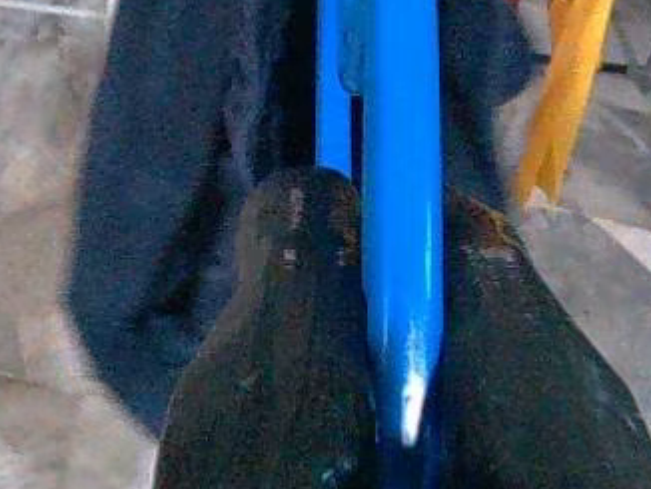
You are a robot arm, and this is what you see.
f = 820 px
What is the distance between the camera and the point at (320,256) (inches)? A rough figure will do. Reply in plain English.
Its depth is about 3 in.
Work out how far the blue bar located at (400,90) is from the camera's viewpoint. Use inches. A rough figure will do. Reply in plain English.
It's 3 in away.
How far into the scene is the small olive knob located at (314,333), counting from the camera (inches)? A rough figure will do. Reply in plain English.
I don't see a small olive knob.
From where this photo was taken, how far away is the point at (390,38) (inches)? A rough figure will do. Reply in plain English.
About 3 in.
